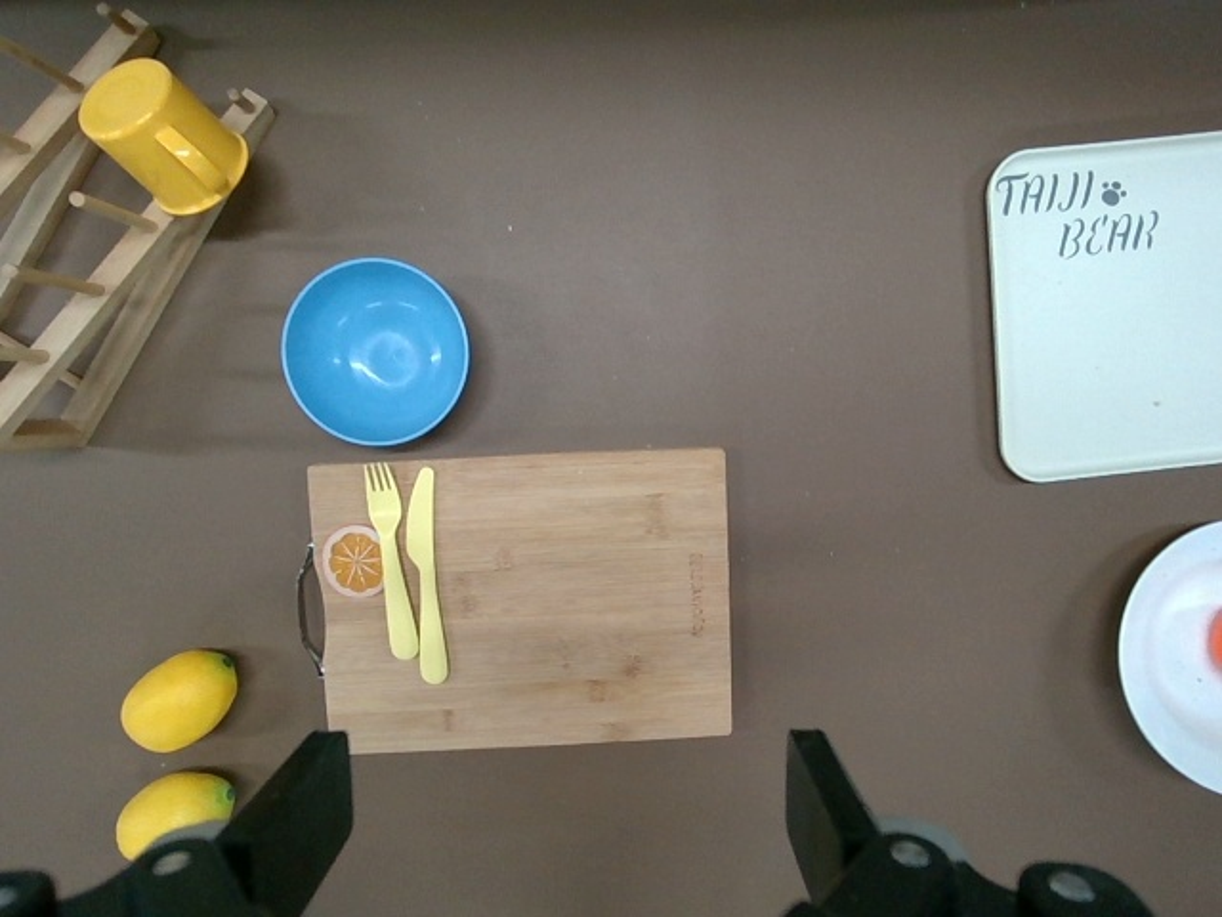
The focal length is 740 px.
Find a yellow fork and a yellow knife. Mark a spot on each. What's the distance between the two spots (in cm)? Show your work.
Yellow fork: pixel (384, 501), depth ≈ 57.7 cm
Yellow knife: pixel (434, 663), depth ≈ 58.8 cm
Gap across the image ≈ 13.5 cm
Depth gap = 58.8 − 57.7 = 1.1 cm
Distance = √(gap across the image² + depth gap²) = √(13.5² + 1.1²) = 13.5 cm
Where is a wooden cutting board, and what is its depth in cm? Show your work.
Pixel: (583, 562)
Opposite edges: (324, 609), (727, 592)
Size in the image = √((727 − 324)² + (609 − 592)²) = 403 px
Actual size ≈ 32.1 cm
Depth = focal length × actual size / size in the image = 740 × 32.1 / 403 = 58.9 cm
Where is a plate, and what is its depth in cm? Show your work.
Pixel: (375, 348)
Opposite edges: (308, 285), (442, 419)
Size in the image = √((442 − 308)² + (419 − 285)²) = 190 px
Actual size ≈ 13.4 cm
Depth = focal length × actual size / size in the image = 740 × 13.4 / 190 = 52.2 cm
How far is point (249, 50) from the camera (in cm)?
56.4
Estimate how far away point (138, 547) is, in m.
0.591
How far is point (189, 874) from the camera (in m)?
0.101
